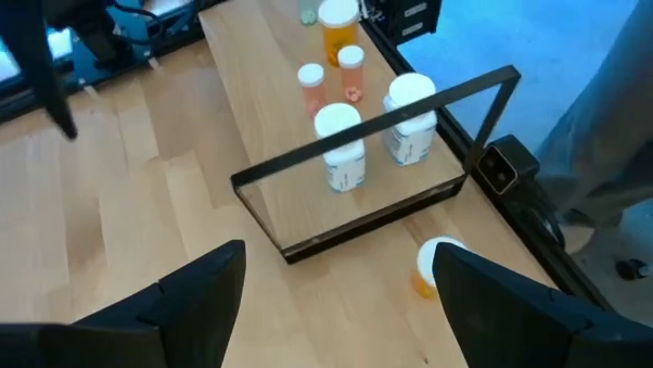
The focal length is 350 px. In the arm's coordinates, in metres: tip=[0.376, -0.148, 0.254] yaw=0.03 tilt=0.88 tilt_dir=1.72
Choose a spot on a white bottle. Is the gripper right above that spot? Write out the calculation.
White bottle: at (338, 117)
Spot straight below the gripper: (360, 354)
Offset right in the picture ≈ -0.002 m
Offset up in the picture ≈ 0.170 m
Picture right, in the arm's axes = (cos(yaw), sin(yaw)) = (cos(0.03), sin(0.03)) = (1.000, 0.030)
Picture up, in the arm's axes = (-sin(yaw), cos(yaw)) = (-0.030, 1.000)
Move = offset right · picture right + offset up · picture up = -0.002 · (1.000, 0.030) + 0.170 · (-0.030, 1.000) = (-0.007, 0.170) m
New position = tip + move = (0.376, -0.148) + (-0.007, 0.170) = (0.369, 0.022) m
Distance to move = √((-0.007)² + 0.170²) = 0.170 m
Lined up (within 0.02 m)? 0.170 ≥ 0.02, so no
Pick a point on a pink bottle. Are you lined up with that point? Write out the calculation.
Pink bottle: at (350, 55)
Spot straight below the gripper: (360, 354)
Offset right in the picture ≈ 0.014 m, after correcting for the viewing angle (in raw pixels, the point is left of the landing spot)
Offset up in the picture ≈ 0.267 m
Picture right, in the arm's axes = (cos(yaw), sin(yaw)) = (cos(0.03), sin(0.03)) = (1.000, 0.030)
Picture up, in the arm's axes = (-sin(yaw), cos(yaw)) = (-0.030, 1.000)
Move = offset right · picture right + offset up · picture up = 0.014 · (1.000, 0.030) + 0.267 · (-0.030, 1.000) = (0.006, 0.267) m
New position = tip + move = (0.376, -0.148) + (0.006, 0.267) = (0.382, 0.119) m
Distance to move = √(0.006² + 0.267²) = 0.267 m
Lined up (within 0.02 m)? 0.267 ≥ 0.02, so no
